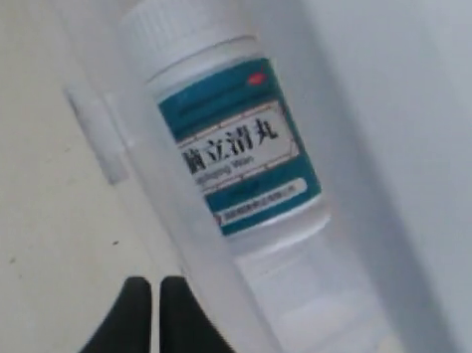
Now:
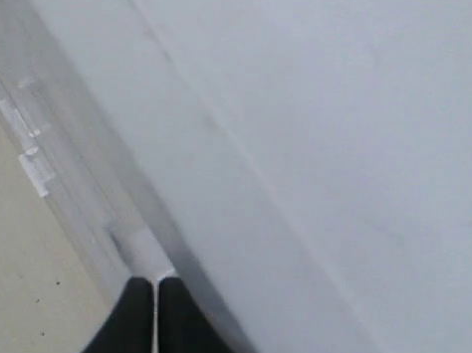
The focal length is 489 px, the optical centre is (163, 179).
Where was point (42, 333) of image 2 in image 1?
[68, 184]
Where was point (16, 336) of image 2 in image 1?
[43, 184]
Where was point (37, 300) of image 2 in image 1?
[64, 153]
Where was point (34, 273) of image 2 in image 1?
[63, 127]
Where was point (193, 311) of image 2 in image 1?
on the gripper
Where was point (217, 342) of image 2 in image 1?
on the gripper
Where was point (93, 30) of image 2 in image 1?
out of view
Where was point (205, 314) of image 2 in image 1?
on the gripper
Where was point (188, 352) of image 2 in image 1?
on the gripper
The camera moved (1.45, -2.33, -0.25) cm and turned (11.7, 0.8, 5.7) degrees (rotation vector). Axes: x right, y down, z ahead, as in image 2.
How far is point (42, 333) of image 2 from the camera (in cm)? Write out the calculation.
In image 1: (68, 184)
Lens distortion: small
Without the rotation = (68, 184) rotated by (-11.7, -0.8, -5.7) degrees = (64, 296)
Parallax in y = 296 − 333 = -37 px
Pixels from centre = 296 − 179 = 117 px
Depth = (focal length × move down − pixels from centre × move ahead) / parallax = (489 × (-2.33) − 117 × (-0.25)) / (-37) = (-1139.37 − (-29.25)) / (-37) = -1110.12 / (-37) = 30.0 cm
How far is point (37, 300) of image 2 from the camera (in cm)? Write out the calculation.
In image 1: (64, 153)
Lens distortion: small
Without the rotation = (64, 153) rotated by (-11.7, -0.8, -5.7) degrees = (59, 264)
Parallax in y = 264 − 300 = -36 px
Pixels from centre = 264 − 179 = 85 px
Depth = (focal length × move down − pixels from centre × move ahead) / parallax = (489 × (-2.33) − 85 × (-0.25)) / (-36) = (-1139.37 − (-21.25)) / (-36) = -1118.12 / (-36) = 31.1 cm
